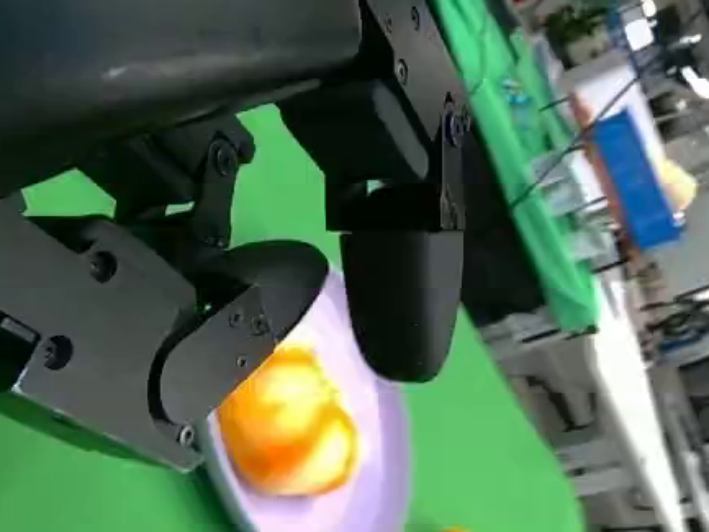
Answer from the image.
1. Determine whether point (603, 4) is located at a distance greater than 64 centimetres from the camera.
Yes.
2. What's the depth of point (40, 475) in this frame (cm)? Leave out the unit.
23.8
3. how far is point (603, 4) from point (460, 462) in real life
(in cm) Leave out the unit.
126.2
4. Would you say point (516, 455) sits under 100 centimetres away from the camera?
Yes.
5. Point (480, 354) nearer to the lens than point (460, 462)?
No.
